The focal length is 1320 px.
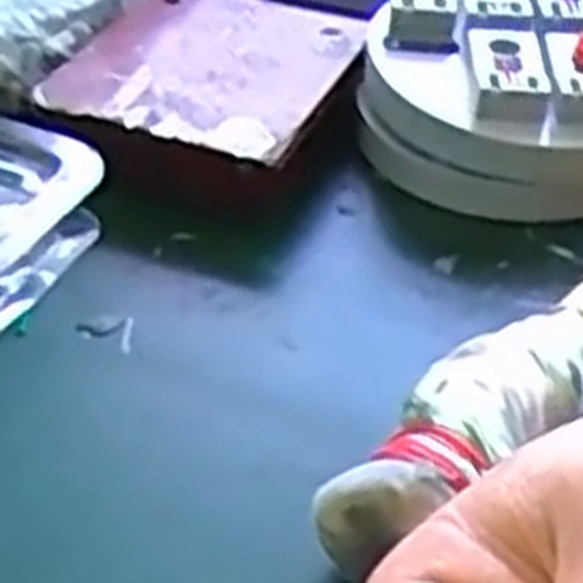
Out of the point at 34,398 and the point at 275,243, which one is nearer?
the point at 34,398

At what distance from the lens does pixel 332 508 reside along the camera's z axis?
11.00 inches

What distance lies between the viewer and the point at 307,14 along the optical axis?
0.448 metres

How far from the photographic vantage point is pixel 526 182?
39.0 cm

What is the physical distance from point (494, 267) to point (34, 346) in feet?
0.437

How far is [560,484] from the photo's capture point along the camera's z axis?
232 millimetres

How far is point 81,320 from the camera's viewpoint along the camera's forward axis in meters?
0.365

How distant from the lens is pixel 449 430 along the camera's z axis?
11.27 inches

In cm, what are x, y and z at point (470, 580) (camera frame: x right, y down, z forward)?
(3.1, 5.0, 22.9)

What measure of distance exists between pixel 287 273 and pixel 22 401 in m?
0.089

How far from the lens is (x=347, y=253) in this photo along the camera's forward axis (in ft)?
1.287

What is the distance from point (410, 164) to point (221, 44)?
0.078m

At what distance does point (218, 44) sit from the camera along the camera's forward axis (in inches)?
17.05

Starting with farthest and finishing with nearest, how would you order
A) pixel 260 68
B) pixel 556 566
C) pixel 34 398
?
pixel 260 68 → pixel 34 398 → pixel 556 566

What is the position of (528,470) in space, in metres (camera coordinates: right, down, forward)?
(0.042, 0.032, 0.239)

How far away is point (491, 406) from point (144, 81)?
0.174 metres

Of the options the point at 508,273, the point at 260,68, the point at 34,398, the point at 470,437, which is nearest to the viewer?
the point at 470,437

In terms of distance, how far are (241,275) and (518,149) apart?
8.8cm

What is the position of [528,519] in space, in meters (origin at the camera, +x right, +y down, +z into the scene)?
(0.041, 0.039, 0.231)

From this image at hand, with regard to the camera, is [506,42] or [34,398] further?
[506,42]

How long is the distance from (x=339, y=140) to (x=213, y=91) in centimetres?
4.7

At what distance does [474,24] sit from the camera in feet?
1.363

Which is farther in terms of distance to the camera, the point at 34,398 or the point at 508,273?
the point at 508,273
